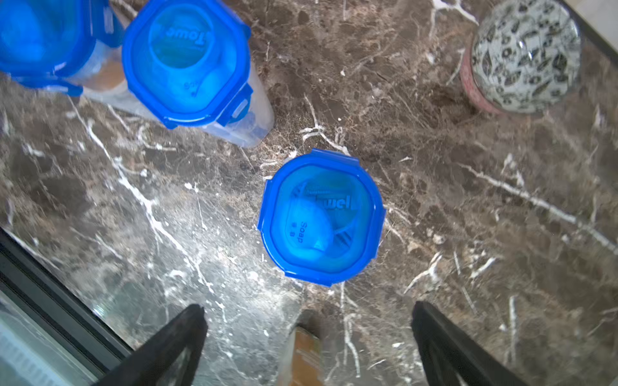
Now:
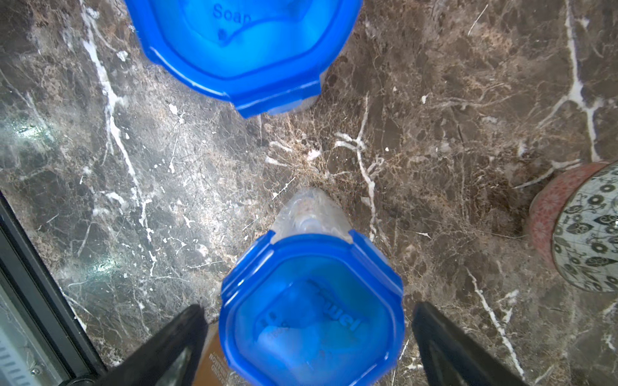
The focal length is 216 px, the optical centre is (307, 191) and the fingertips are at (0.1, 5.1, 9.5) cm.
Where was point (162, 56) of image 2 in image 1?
[170, 118]
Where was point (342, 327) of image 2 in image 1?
[341, 209]
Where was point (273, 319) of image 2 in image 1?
[295, 226]
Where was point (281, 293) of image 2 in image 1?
[290, 205]
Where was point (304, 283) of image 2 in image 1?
[303, 195]
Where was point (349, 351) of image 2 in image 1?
[353, 221]
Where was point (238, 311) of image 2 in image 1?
[271, 231]
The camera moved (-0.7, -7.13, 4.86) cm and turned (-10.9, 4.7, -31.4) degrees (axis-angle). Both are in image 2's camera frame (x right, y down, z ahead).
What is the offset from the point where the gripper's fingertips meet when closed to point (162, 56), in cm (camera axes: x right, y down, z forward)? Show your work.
In image 1: (170, 118)
Lens distortion: small
With the camera's turn undone = (170, 118) rotated by (10.9, -4.7, 31.4) degrees = (208, -15)
Disparity in y = -15 - 56 = -71 px
Pixels from centre = -15 - 191 = -206 px
Depth = (focal length * move down - pixels from centre * move ahead) / disparity = (216 * (-7.13) - (-206) * 4.86) / (-71) = (-1540.08 - (-1001.16)) / (-71) = -538.92 / (-71) = 7.6 cm
Right of the camera: about -5.2 cm
Down from the camera: about -4.4 cm
Offset = (right, down, depth) - fingertips = (-5.2, -4.4, 7.6) - (0.1, 5.1, 9.5) = (-5.3, -9.5, -1.9) cm
Between the fingers? no
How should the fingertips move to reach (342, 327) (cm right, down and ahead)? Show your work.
In image 1: (341, 209)
Lens distortion: small
With the camera's turn undone = (341, 209) rotated by (10.9, -4.7, 31.4) degrees = (321, 180)
Disparity in y = 180 - 327 = -147 px
Pixels from centre = 180 - 191 = -11 px
Depth = (focal length * move down - pixels from centre * move ahead) / disparity = (216 * (-7.13) - (-11) * 4.86) / (-147) = (-1540.08 - (-53.46)) / (-147) = -1486.62 / (-147) = 10.1 cm
Right of the camera: about 1.6 cm
Down from the camera: about 5.9 cm
Offset = (right, down, depth) - fingertips = (1.6, 5.9, 10.1) - (0.1, 5.1, 9.5) = (1.5, 0.8, 0.6) cm
Between the fingers? maybe
